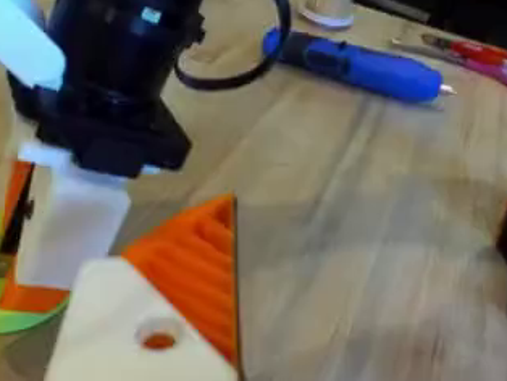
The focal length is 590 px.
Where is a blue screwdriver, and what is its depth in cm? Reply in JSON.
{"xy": [389, 75], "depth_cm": 64.3}
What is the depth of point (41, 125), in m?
0.23
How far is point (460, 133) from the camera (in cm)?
62.8
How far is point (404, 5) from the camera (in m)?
1.66
